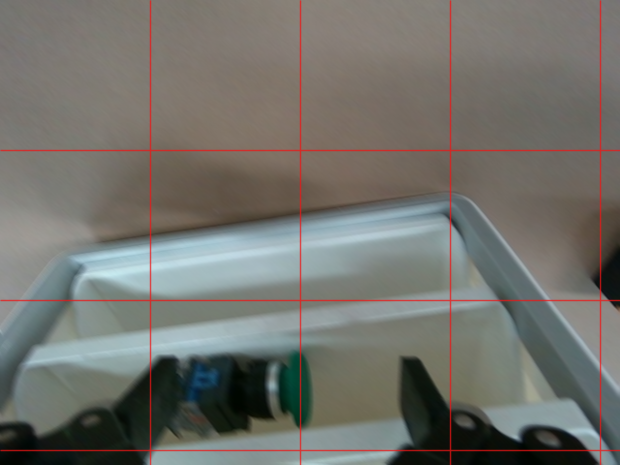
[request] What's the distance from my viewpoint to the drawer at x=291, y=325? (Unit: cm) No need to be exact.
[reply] Around 19 cm
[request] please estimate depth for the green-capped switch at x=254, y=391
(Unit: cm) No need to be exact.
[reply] Around 19 cm
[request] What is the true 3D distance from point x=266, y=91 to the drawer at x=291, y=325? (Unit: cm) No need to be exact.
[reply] Around 13 cm
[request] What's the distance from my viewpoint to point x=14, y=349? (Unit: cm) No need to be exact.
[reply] Around 20 cm
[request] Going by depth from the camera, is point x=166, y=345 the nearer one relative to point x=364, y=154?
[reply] Yes
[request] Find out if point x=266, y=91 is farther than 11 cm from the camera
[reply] Yes
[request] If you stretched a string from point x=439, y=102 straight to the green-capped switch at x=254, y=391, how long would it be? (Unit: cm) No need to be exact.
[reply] Around 19 cm
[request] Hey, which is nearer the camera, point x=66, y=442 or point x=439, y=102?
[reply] Point x=66, y=442
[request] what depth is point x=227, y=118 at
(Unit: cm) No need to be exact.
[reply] Around 22 cm
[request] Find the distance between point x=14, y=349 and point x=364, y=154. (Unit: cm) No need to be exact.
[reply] Around 22 cm
